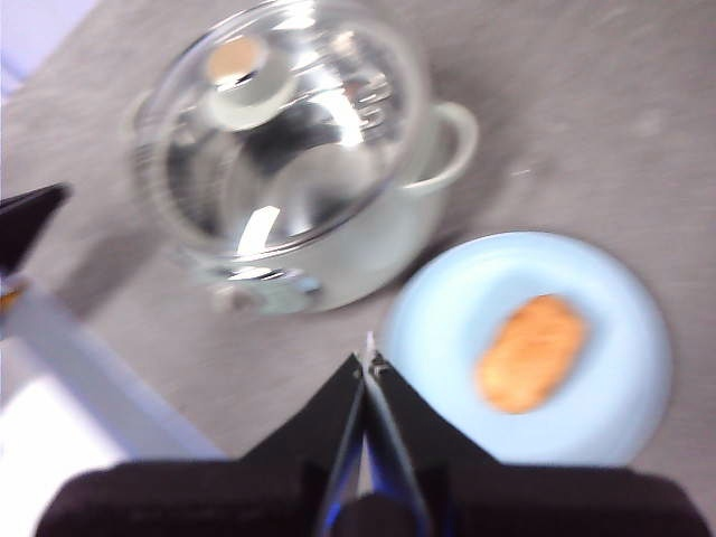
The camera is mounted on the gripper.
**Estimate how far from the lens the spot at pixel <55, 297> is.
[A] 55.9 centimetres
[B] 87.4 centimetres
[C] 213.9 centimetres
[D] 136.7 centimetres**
A

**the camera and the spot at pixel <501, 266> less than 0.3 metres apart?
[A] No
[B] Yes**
A

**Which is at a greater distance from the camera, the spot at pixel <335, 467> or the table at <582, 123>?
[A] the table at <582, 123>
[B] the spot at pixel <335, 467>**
A

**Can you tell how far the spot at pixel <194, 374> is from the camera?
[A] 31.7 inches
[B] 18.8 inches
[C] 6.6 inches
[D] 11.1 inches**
B

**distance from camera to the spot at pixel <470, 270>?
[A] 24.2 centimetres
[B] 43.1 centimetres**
B

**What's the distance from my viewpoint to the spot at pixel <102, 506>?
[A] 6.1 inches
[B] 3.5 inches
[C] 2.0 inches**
C

